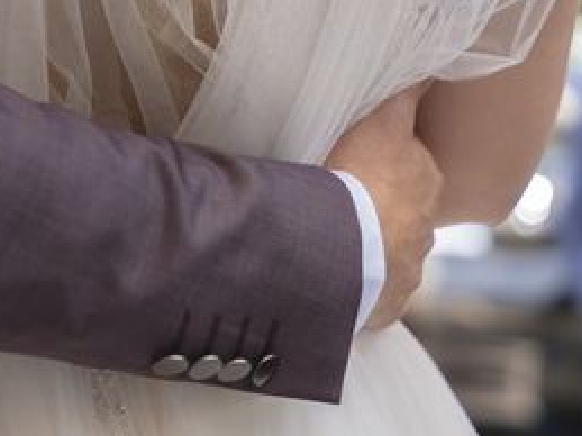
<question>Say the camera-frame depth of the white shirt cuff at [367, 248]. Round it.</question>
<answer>152 centimeters</answer>
